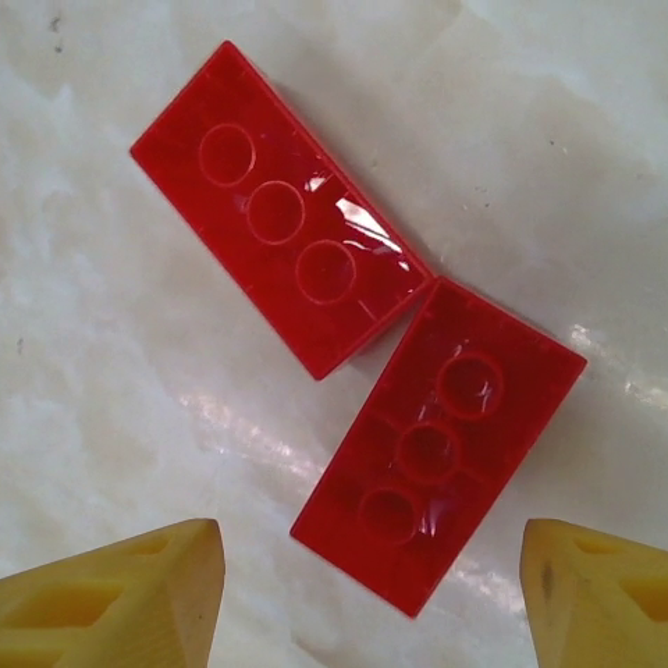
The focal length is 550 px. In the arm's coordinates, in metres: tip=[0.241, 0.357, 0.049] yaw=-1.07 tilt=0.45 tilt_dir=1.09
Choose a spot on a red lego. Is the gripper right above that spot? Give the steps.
Red lego: pixel (472, 386)
Going straight down, the gripper lands at: (396, 504)
Offset right in the image ≈ 0.015 m
Offset up in the image ≈ 0.025 m
Image right, in the arm's axes = (cos(yaw), sin(yaw)) = (cos(-1.07), sin(-1.07)) = (0.480, -0.877)
Image up, in the arm's axes = (-sin(yaw), cos(yaw)) = (0.877, 0.480)
Move = offset right × image right + offset up × image up = 0.015 × (0.480, -0.877) + 0.025 × (0.877, 0.480) = (0.029, -0.001) m
New position = tip + move = (0.241, 0.357) + (0.029, -0.001) = (0.270, 0.356) m
Distance to move = √(0.029² + (-0.001)²) = 0.029 m
Lined up (within 0.02 m)? 0.029 ≥ 0.02, so no
